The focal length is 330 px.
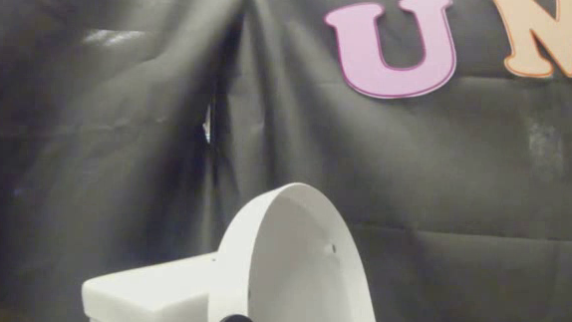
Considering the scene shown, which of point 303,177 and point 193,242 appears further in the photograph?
point 303,177

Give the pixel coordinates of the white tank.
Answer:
(150, 304)

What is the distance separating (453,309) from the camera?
0.56 m

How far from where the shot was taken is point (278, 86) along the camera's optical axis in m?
0.84

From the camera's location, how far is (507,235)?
536 millimetres

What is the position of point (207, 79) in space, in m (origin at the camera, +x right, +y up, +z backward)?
(-0.183, 0.228, -0.743)

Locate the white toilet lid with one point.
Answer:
[301,282]

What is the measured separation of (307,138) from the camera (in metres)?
0.81

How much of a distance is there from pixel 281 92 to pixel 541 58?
2.138 ft

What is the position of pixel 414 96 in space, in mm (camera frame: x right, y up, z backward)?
(283, 179, -692)

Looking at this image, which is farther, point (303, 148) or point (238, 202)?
point (303, 148)

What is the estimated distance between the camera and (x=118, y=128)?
0.56 meters

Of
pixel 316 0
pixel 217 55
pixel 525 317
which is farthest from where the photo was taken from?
pixel 316 0

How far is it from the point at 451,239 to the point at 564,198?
0.28 metres

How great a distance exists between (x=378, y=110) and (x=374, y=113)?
0.49 inches

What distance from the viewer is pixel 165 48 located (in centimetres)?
66.9

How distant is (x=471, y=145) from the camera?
61.1 cm

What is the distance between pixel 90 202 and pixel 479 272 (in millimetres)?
768

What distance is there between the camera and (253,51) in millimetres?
836
